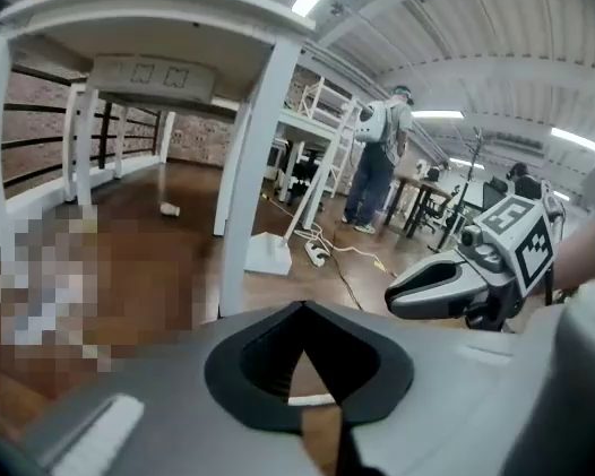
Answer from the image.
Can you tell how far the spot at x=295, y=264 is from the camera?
0.9 metres

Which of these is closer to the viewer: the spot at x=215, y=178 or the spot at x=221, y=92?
The spot at x=221, y=92

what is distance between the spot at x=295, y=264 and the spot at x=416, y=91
4.3 metres

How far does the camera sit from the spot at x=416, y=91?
2.4 metres

